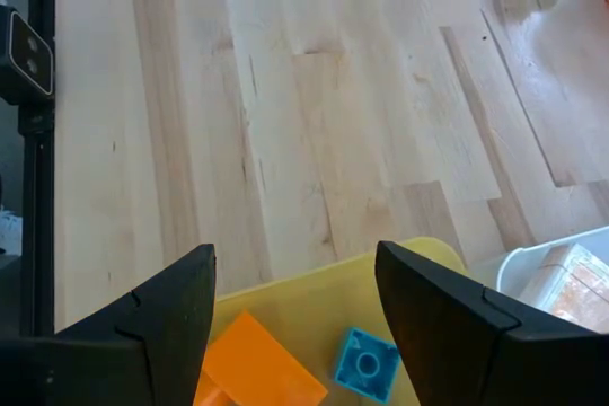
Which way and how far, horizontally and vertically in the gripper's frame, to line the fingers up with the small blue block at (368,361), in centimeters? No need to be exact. 5 to the right, 10 down
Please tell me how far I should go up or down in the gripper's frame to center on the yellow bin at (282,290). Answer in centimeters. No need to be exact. 8 down
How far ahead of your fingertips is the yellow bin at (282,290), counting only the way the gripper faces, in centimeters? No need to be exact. 11
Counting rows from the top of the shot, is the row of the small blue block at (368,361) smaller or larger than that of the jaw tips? larger
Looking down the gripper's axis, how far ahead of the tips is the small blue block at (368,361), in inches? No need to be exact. 3
